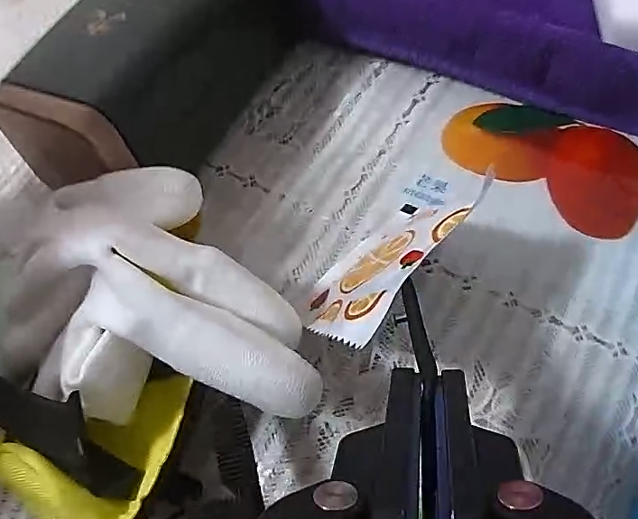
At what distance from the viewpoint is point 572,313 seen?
0.167 m

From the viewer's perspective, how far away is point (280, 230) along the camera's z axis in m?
0.204

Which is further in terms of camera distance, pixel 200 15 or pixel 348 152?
pixel 348 152

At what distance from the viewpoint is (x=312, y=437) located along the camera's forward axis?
164 millimetres

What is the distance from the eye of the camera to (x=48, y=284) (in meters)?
0.160

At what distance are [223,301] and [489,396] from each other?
0.084 meters

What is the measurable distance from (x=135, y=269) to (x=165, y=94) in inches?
2.85

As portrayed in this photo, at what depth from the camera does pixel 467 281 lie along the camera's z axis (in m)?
0.180

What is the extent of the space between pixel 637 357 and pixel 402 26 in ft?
0.515

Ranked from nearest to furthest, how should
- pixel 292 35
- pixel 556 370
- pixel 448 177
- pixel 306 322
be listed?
1. pixel 556 370
2. pixel 306 322
3. pixel 448 177
4. pixel 292 35

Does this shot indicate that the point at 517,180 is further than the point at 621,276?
Yes

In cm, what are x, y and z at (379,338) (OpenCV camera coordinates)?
(1.9, 2.5, 17.6)

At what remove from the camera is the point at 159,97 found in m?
0.183

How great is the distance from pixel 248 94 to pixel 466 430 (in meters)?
0.180

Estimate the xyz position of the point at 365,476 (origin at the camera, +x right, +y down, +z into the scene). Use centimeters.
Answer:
(0.7, 3.6, 8.7)

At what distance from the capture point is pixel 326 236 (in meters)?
0.199

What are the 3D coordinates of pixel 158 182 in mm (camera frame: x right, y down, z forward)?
(-51, -23, 169)

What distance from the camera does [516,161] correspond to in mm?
199

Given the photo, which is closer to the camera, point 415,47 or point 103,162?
point 103,162

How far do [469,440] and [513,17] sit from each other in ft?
0.537

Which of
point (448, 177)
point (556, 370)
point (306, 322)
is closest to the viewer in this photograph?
point (556, 370)

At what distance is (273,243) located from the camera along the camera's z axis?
0.202m
